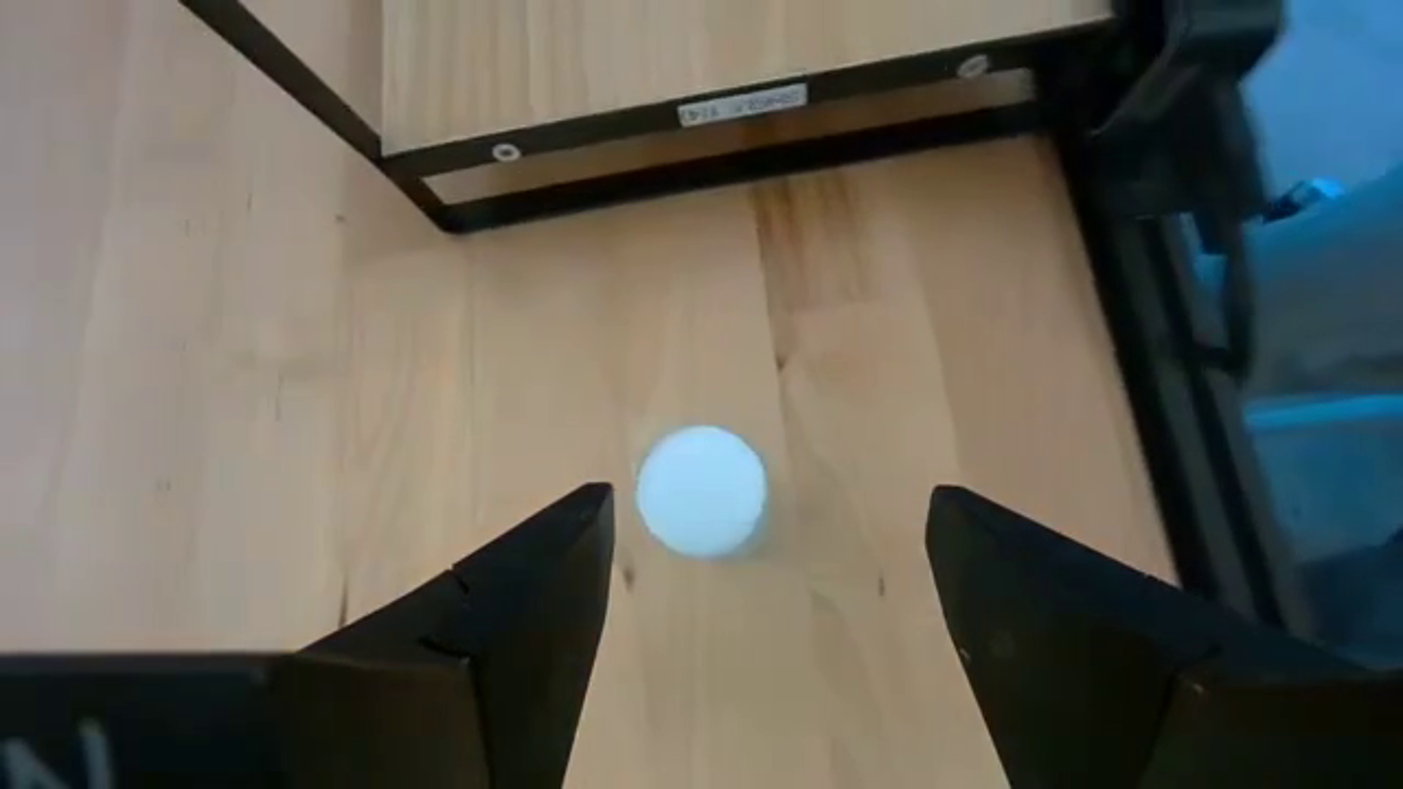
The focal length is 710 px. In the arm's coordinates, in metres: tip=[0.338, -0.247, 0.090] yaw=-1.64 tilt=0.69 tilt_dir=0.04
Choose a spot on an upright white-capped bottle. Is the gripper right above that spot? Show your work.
Upright white-capped bottle: pixel (702, 487)
Where the gripper would land: (775, 580)
Offset right in the picture ≈ -0.014 m
Offset up in the picture ≈ 0.013 m
Picture right, in the arm's axes = (cos(yaw), sin(yaw)) = (cos(-1.64), sin(-1.64)) = (-0.069, -0.998)
Picture up, in the arm's axes = (-sin(yaw), cos(yaw)) = (0.998, -0.069)
Move = offset right * picture right + offset up * picture up = -0.014 * (-0.069, -0.998) + 0.013 * (0.998, -0.069) = (0.014, 0.013) m
Goal = tip + move = (0.338, -0.247) + (0.014, 0.013) = (0.352, -0.234) m
Length of the move = sqrt(0.014^2 + 0.013^2) = 0.019 m
Lined up (within 0.02 m)? 0.019 < 0.02, so yes
